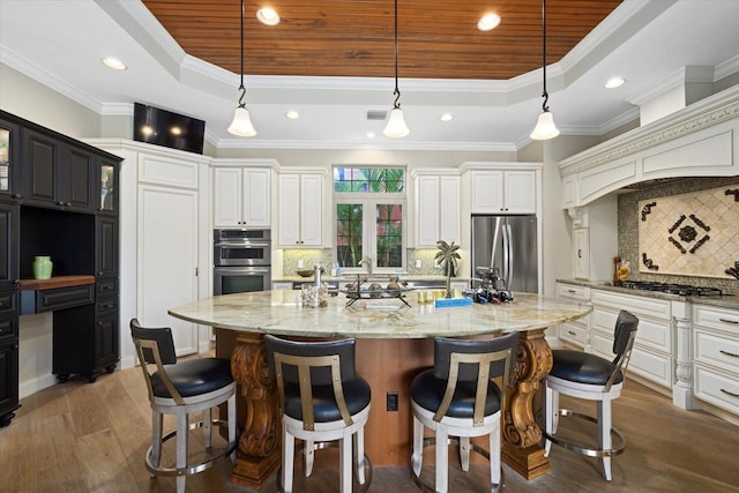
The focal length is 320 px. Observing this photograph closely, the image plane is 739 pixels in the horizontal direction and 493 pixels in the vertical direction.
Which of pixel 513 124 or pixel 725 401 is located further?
pixel 513 124

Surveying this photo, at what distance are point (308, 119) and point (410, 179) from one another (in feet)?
6.15

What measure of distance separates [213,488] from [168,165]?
11.5 feet

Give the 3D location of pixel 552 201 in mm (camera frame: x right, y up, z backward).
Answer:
(2595, 638, -4551)

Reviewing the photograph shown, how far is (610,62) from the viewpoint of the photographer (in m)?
2.93

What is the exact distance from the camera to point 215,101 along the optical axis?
3.68 metres

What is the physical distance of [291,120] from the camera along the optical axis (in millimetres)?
4234

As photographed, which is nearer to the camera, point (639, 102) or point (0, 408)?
point (0, 408)

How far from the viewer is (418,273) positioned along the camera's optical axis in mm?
5266

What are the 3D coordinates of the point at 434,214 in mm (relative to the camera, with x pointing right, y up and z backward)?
(997, 494, -4906)

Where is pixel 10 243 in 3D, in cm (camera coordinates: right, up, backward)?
(-278, 3, -249)

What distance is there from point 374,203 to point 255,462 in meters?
4.10

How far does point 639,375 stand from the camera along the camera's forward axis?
10.6 feet

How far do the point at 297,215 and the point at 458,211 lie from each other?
2.46 metres

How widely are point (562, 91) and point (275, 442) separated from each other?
13.8 ft

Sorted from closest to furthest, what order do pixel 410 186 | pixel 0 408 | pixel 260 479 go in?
pixel 260 479 → pixel 0 408 → pixel 410 186

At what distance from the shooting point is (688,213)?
3293 millimetres

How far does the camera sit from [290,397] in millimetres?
1560

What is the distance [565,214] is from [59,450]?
5.74m

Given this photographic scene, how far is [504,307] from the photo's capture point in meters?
2.22

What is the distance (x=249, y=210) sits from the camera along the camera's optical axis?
4465mm

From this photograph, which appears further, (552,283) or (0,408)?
(552,283)

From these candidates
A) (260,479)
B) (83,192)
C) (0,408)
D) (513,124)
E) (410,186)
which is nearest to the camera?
(260,479)
